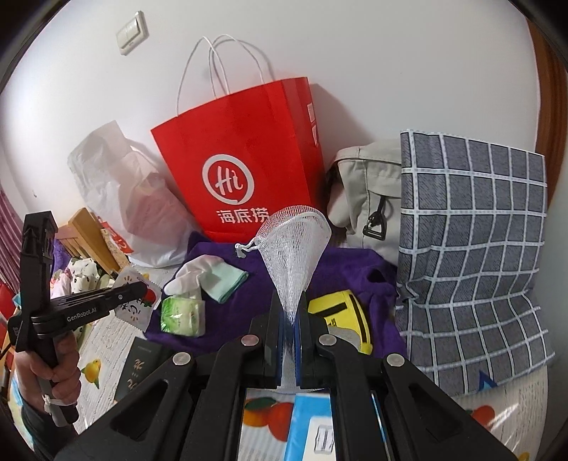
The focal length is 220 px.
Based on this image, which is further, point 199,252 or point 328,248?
point 199,252

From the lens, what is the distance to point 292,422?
0.15 metres

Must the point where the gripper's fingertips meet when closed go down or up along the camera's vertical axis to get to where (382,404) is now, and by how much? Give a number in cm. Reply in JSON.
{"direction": "down", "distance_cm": 2.3}

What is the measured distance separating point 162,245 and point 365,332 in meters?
0.38

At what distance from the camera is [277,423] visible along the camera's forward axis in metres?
0.19

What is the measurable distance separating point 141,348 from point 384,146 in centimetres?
41.3

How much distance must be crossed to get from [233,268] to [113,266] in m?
0.82

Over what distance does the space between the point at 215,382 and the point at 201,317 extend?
264 millimetres

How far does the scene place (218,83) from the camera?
292mm

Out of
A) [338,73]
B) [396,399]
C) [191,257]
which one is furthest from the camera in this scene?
[191,257]

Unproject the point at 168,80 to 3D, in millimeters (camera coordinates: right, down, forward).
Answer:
(-232, -312, 290)

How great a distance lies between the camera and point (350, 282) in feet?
0.95

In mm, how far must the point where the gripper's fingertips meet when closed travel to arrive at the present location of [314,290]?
183

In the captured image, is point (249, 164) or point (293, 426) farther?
point (249, 164)

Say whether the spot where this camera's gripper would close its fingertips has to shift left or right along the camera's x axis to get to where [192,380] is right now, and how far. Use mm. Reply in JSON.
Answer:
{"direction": "left", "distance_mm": 35}

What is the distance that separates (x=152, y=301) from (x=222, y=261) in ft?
0.54

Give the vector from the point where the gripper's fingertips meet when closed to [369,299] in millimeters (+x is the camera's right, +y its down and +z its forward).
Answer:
(98, 35, 121)

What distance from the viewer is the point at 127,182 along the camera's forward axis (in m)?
0.29

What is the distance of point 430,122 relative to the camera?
10.25 inches

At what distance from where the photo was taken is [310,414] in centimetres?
14.8

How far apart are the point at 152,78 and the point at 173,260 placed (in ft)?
1.29

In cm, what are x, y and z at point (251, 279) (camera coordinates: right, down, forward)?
(-6.2, 6.3, 35.3)

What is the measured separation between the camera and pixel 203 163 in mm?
287

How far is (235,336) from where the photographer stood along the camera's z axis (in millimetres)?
281

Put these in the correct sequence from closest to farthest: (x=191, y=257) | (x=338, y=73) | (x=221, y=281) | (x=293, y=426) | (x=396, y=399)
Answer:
1. (x=396, y=399)
2. (x=293, y=426)
3. (x=338, y=73)
4. (x=221, y=281)
5. (x=191, y=257)

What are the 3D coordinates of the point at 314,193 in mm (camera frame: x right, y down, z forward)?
(37, -68, 308)

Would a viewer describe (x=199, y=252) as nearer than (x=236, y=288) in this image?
No
